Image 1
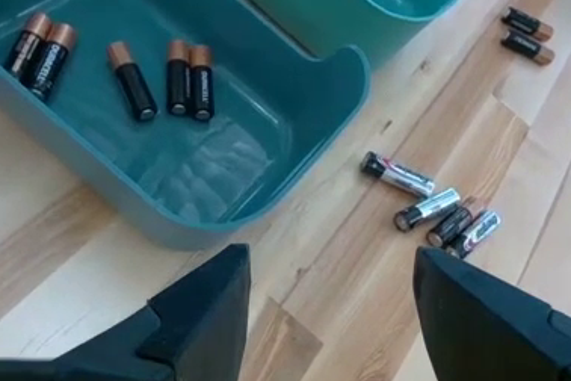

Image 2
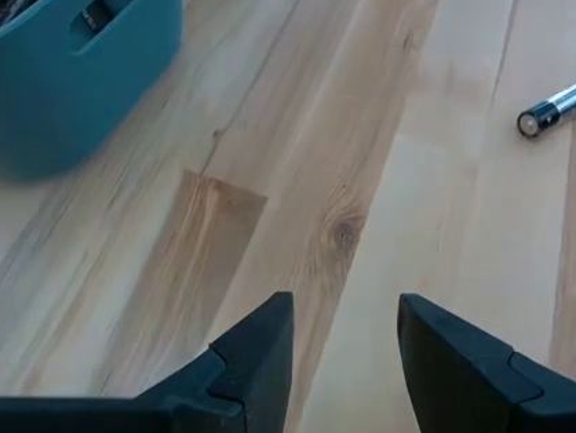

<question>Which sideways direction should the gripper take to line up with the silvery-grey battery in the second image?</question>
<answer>right</answer>
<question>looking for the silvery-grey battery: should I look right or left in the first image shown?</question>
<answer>right</answer>
